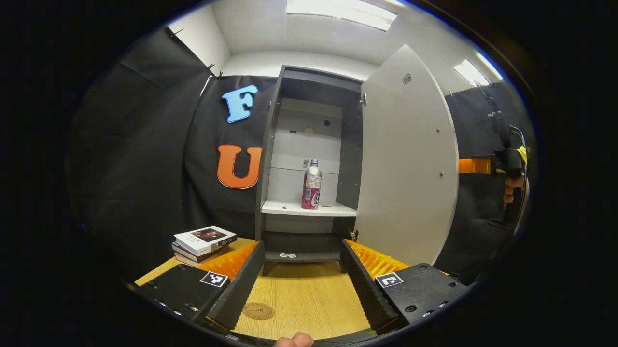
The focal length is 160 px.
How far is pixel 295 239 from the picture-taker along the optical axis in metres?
0.616

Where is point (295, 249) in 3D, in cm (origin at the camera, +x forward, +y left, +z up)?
(52.2, 4.4, -32.2)

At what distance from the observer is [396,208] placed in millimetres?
335

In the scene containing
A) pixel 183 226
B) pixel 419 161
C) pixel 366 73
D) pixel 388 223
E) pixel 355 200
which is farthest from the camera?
pixel 366 73

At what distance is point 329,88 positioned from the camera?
1.790 feet

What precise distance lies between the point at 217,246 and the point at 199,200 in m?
0.450

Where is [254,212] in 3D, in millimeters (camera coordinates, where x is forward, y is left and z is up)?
(833, 301, -251)

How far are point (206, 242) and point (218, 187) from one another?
1.395ft

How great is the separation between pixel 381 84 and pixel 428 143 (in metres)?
0.319

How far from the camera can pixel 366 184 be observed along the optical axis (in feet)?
1.593

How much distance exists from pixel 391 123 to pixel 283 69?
0.467 m

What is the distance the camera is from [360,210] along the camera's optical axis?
0.491 m

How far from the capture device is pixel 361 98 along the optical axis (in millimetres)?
540

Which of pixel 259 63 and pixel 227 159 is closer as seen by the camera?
pixel 227 159

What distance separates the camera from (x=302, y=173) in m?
0.731

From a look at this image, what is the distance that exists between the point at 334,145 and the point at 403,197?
504 millimetres

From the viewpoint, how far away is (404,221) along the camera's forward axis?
294mm

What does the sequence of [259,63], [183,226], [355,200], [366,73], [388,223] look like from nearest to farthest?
1. [388,223]
2. [355,200]
3. [183,226]
4. [259,63]
5. [366,73]

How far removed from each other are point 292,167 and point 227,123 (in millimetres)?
579

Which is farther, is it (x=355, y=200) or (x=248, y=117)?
(x=248, y=117)

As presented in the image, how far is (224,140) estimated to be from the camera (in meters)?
0.842

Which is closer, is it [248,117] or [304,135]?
[304,135]

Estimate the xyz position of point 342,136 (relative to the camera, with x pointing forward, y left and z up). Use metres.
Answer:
(0.744, -0.178, 0.221)
